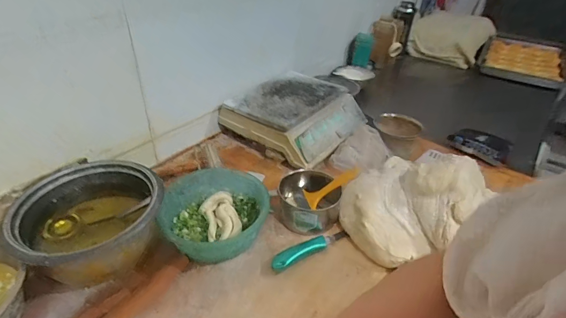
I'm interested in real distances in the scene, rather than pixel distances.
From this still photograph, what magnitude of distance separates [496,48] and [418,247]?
1331 mm

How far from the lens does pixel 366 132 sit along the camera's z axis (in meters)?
0.930

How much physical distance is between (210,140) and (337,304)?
1.910ft

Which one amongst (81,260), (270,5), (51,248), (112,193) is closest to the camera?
(81,260)

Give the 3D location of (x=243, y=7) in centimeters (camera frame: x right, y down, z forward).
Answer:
(-15.9, -61.5, 138.2)

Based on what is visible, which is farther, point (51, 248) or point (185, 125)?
point (185, 125)

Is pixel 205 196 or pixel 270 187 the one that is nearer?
pixel 205 196

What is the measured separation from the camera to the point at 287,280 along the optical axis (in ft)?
2.113

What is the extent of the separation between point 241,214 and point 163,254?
6.93 inches

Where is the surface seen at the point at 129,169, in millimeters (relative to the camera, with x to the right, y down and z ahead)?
(-318, 23, 710)

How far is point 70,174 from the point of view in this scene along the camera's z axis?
0.688 meters

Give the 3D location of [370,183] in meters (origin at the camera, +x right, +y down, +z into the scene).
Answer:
(0.201, 0.058, 0.788)

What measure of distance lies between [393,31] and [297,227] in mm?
962

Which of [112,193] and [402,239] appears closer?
[402,239]

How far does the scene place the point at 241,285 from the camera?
24.96 inches

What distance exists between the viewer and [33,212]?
2.215 ft

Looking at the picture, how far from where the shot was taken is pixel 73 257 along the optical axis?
545 mm

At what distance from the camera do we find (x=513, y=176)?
861 mm

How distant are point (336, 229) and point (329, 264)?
0.094m

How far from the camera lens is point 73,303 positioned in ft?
1.962

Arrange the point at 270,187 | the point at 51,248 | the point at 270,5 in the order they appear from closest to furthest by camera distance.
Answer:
the point at 51,248 → the point at 270,187 → the point at 270,5

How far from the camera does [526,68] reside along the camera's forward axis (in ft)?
4.966

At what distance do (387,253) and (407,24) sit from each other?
111.6 cm
